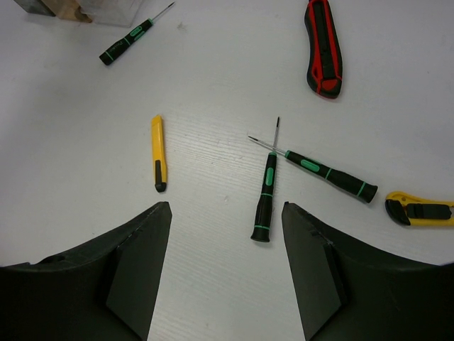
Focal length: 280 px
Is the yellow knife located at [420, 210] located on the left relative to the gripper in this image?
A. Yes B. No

B. No

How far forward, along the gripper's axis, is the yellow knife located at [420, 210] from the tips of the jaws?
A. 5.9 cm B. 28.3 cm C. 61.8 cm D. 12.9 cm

A. 5.9 cm

